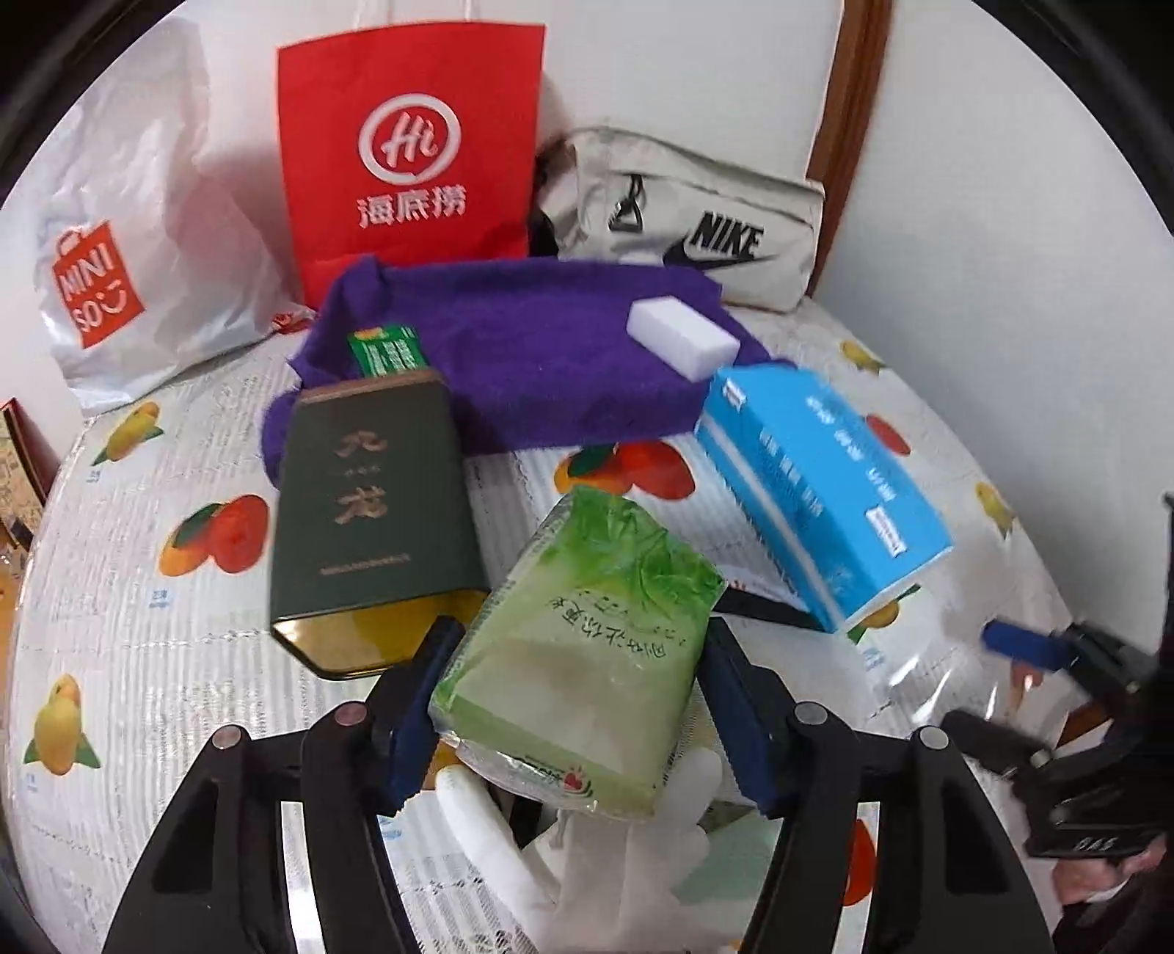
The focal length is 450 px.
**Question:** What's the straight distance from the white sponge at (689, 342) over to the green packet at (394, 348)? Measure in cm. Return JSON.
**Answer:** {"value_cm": 21.7}

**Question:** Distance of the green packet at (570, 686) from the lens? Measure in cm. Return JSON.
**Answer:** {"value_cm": 8.5}

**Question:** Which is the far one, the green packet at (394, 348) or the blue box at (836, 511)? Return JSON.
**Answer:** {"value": "green packet"}

